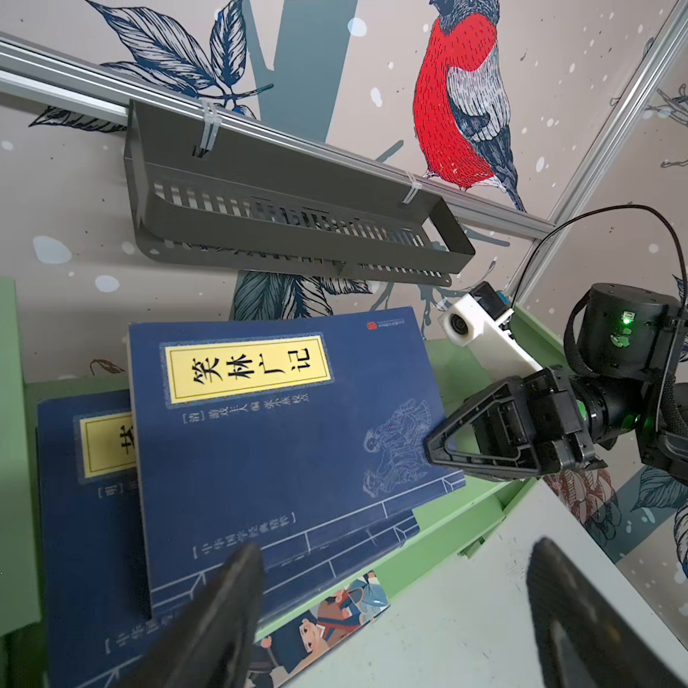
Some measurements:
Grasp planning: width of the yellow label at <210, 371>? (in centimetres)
Around 2.9 centimetres

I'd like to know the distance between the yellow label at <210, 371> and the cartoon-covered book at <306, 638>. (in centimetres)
Around 24.0 centimetres

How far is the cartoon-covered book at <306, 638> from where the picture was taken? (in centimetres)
Around 31.6 centimetres

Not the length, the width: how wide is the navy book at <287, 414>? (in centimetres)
Around 16.3 centimetres

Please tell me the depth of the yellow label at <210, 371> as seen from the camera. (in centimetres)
Around 21.1 centimetres

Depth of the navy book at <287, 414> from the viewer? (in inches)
Around 8.9 inches

